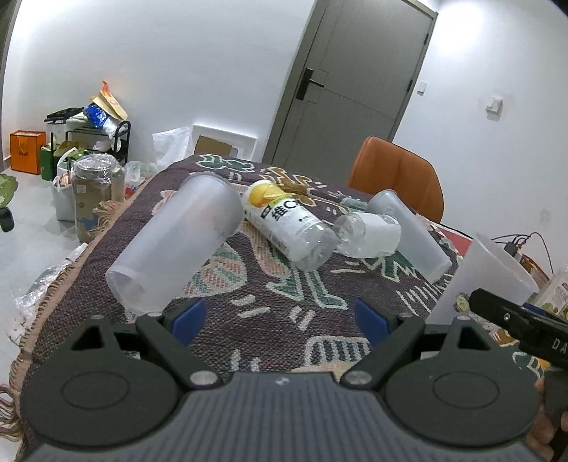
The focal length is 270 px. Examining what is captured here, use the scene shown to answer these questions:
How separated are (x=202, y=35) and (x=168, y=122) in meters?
0.631

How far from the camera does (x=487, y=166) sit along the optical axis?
0.929 meters

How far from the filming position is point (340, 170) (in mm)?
1845

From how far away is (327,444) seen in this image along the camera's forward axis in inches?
1.50

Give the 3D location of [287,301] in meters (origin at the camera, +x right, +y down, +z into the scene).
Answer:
(0.006, 0.064, 0.265)

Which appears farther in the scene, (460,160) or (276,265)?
(460,160)

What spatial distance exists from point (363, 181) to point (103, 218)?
772 millimetres

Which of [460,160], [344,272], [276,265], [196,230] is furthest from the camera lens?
[460,160]

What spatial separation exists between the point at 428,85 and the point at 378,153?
109.0cm

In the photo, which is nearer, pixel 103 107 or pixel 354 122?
pixel 103 107

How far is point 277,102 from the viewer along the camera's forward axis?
5.098 feet

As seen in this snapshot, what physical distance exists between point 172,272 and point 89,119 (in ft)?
5.727

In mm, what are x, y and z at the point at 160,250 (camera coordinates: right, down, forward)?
(-97, 10, 197)

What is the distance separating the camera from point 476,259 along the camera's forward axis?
16.7 cm

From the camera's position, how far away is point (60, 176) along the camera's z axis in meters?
1.126

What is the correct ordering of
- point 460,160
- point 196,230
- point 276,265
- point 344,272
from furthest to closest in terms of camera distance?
point 460,160 → point 344,272 → point 276,265 → point 196,230

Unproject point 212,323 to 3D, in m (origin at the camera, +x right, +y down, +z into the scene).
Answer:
(-0.059, 0.073, 0.213)

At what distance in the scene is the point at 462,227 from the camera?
3.497 feet

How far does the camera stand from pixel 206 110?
152.9 cm

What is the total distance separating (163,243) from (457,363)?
208mm

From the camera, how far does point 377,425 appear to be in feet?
0.136

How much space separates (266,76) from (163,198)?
1457 mm

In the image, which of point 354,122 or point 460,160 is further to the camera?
point 354,122
